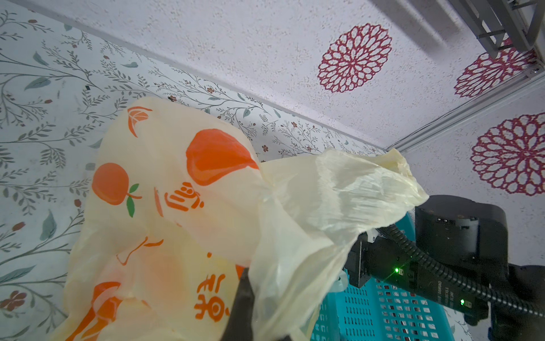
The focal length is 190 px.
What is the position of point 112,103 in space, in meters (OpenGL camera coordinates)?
(-0.238, 0.102, -0.312)

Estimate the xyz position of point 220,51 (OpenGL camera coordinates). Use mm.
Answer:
(-87, 253, -436)

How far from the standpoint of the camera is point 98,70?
1.067ft

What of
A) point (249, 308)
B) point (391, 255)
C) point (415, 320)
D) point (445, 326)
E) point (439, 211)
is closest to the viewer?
point (249, 308)

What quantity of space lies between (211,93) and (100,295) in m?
0.38

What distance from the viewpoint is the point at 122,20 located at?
37.1cm

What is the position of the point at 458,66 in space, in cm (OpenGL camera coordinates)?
(52.9, 25.3, -50.1)

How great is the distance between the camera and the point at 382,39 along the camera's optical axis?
0.44 meters

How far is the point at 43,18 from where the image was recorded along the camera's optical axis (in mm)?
318

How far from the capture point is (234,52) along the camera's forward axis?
44.2 centimetres

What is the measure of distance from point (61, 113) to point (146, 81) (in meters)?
0.14

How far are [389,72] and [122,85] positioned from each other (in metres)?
0.63

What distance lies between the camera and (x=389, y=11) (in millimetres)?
391

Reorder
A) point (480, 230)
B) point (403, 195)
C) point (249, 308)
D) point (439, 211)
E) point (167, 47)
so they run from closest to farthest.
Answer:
point (249, 308), point (403, 195), point (480, 230), point (439, 211), point (167, 47)

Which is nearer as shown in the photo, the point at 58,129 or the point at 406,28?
the point at 58,129

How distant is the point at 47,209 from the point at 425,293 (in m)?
0.45

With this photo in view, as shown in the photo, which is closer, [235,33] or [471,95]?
[235,33]

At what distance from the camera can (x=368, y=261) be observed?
0.27 metres

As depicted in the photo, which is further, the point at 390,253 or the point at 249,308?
the point at 390,253

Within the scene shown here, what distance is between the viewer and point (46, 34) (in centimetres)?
30.9

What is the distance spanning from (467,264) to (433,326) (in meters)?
0.23

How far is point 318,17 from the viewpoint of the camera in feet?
1.29

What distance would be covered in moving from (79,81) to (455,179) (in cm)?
102.0
